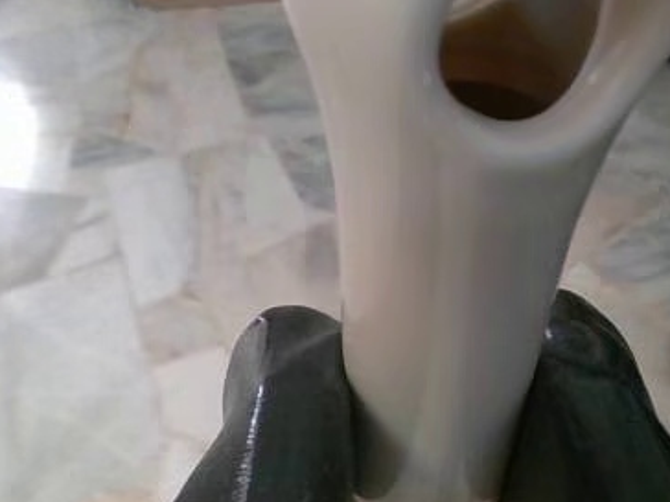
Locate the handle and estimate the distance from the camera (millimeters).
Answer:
(457, 214), 62 millimeters

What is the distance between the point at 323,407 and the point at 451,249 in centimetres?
1.8

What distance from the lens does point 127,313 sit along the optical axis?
1109 mm

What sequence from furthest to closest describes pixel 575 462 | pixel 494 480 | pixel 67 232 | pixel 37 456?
pixel 67 232 > pixel 37 456 > pixel 494 480 > pixel 575 462

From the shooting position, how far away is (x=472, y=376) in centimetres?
7.3

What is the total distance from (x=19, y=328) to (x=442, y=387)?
3.715 feet

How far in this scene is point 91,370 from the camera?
1038 mm

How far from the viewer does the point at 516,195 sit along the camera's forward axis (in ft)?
0.201

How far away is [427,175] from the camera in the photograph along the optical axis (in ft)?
0.201

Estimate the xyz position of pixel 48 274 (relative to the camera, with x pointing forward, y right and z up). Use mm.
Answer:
(1175, -438, -38)

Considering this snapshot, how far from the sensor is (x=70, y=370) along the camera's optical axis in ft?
3.414

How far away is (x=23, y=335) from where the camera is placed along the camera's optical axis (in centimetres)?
108.9

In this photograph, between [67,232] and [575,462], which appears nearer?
[575,462]

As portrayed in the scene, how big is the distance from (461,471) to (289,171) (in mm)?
1248

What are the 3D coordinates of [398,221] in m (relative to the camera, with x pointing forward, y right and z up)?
(0.064, 0.006, 0.002)

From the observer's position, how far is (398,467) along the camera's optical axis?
0.273ft

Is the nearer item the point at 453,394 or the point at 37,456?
the point at 453,394
